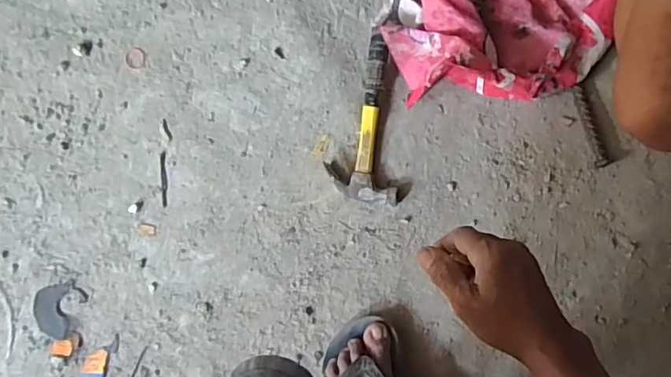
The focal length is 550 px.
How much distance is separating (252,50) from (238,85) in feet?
0.17

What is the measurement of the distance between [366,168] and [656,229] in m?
0.39

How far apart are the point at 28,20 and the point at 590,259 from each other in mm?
859

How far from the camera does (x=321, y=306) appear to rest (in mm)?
753

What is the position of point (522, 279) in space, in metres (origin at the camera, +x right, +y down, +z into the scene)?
(0.142, 0.069, 0.397)

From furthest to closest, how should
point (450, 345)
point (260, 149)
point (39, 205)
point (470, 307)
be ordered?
point (39, 205)
point (260, 149)
point (450, 345)
point (470, 307)

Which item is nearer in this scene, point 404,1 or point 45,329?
point 404,1

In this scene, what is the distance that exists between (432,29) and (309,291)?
379 millimetres

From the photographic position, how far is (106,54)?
2.868 ft

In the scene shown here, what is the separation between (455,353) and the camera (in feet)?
2.29

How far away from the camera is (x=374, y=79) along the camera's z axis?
2.401 ft

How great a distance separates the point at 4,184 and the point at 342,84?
0.51 meters

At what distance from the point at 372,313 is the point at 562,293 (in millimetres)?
253

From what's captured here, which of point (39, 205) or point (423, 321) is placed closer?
point (423, 321)

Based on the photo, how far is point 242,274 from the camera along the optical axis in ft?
2.61

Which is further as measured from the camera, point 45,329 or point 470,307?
point 45,329

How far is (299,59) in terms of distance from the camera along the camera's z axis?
78.4 cm

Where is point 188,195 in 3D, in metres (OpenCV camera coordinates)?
(-0.198, 0.014, 0.825)

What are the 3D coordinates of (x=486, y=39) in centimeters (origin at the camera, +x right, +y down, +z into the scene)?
(19.3, -18.6, 68.6)

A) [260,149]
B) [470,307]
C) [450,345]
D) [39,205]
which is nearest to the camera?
[470,307]

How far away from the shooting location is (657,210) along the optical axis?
0.65 metres

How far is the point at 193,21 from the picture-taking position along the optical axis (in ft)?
2.76

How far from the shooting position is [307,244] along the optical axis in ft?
2.51
